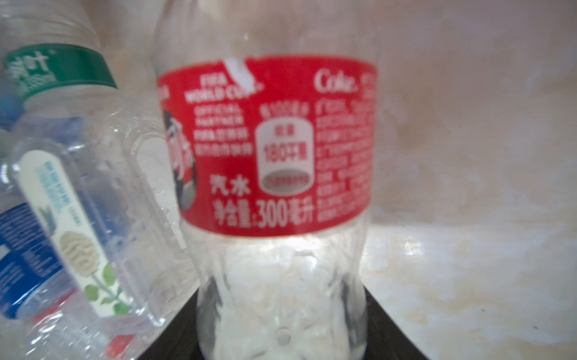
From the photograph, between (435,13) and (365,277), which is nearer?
(435,13)

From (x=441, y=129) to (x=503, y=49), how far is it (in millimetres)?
35

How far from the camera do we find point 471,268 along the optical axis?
0.356ft

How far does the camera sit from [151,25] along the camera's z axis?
11.8cm

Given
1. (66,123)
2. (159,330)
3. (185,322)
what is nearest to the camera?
(185,322)

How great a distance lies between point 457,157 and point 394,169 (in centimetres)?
2.8

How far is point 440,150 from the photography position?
0.099 meters

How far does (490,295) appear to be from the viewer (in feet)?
0.359

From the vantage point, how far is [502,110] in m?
0.089

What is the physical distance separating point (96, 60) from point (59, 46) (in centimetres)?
1.3

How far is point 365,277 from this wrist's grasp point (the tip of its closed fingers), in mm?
63

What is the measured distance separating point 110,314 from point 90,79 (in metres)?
0.109

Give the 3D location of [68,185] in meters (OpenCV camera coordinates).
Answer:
(-0.087, 0.006, 0.084)

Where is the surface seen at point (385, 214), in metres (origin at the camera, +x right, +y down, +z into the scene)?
(0.059, 0.023, 0.113)

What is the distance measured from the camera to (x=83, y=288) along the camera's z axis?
97mm

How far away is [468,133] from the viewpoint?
0.094 metres

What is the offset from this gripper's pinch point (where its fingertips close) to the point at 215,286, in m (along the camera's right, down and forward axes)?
(-0.014, -0.025, -0.047)

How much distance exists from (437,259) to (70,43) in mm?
217

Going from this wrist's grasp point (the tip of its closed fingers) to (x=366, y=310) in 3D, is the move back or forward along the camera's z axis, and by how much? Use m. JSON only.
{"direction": "back", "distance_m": 0.025}

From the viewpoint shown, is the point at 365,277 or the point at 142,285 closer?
the point at 142,285

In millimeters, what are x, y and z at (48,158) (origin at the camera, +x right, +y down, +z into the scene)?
(-95, -5, 83)

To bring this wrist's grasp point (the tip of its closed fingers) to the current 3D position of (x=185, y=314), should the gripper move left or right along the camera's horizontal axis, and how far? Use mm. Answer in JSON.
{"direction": "left", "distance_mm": 32}

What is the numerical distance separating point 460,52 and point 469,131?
0.033 meters

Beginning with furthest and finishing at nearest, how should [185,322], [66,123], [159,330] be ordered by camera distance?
[159,330]
[66,123]
[185,322]

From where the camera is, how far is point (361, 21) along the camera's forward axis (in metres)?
0.093

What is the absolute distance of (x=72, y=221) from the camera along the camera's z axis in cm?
8.7

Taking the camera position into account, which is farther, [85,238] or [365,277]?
[365,277]
